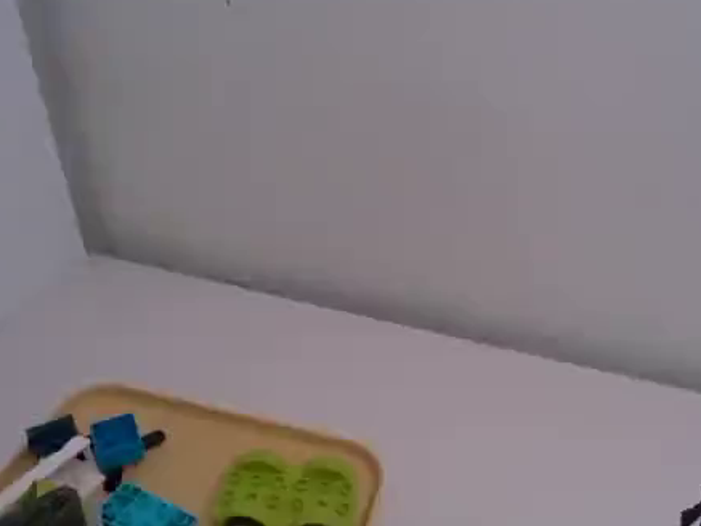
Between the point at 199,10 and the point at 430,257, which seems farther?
the point at 430,257

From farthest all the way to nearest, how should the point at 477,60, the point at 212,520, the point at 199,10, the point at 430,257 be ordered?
the point at 430,257 > the point at 199,10 > the point at 477,60 > the point at 212,520

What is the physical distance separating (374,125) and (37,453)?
0.367 m

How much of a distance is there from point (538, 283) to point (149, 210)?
0.411 m

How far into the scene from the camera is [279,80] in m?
0.559

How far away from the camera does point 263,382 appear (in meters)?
0.557

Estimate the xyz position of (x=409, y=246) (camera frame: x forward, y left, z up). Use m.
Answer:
(0.605, -0.058, 0.016)

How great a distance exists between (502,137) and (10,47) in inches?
17.13

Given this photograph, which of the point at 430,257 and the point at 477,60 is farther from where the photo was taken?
the point at 430,257

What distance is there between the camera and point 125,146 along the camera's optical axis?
25.63 inches

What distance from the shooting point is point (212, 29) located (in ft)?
1.820

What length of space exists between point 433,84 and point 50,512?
1.576 ft

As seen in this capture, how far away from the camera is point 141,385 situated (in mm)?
550

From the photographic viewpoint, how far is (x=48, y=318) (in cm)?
62.1

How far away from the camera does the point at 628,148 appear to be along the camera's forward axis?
19.38 inches

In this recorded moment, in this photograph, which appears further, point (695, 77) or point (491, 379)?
point (491, 379)

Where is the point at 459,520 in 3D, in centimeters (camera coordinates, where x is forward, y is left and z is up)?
(44.4, -8.0, -18.8)

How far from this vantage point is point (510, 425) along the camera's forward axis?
20.44 inches

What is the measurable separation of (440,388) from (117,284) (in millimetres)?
354

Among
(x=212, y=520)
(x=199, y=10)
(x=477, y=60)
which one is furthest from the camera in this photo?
(x=199, y=10)

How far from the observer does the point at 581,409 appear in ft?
1.755

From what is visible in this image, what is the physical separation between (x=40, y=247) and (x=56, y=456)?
279 millimetres

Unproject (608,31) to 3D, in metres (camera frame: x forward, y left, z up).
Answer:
(0.454, -0.190, 0.170)
